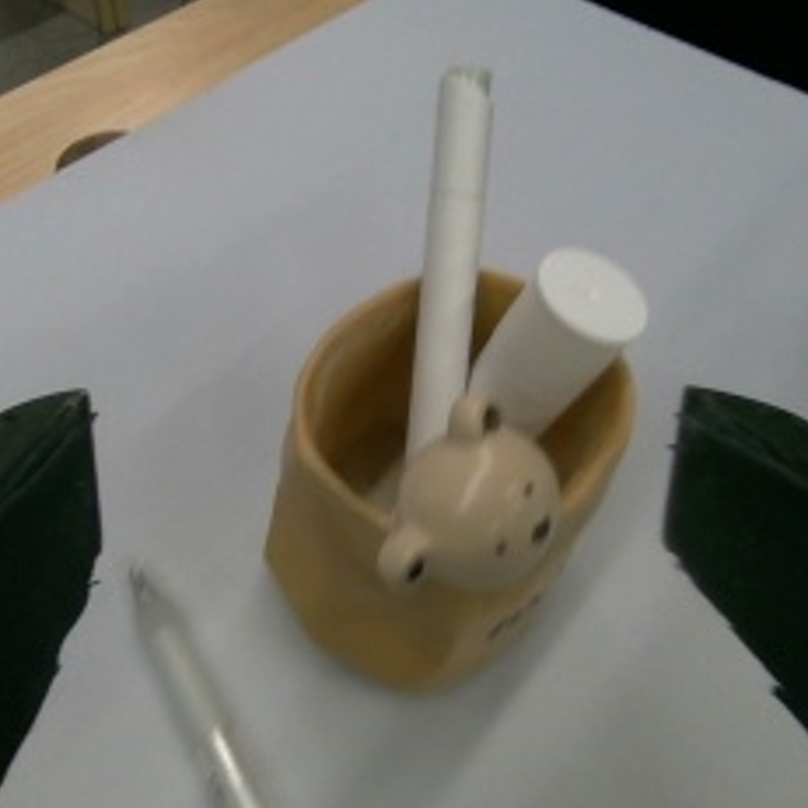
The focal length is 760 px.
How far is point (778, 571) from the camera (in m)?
0.07
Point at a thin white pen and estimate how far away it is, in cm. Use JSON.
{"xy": [452, 267], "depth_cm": 17.3}
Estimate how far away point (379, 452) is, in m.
0.24
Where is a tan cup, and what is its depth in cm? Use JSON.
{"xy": [355, 575], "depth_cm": 16.5}
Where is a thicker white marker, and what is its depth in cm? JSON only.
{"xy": [561, 341], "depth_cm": 15.1}
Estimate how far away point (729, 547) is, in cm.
8.2
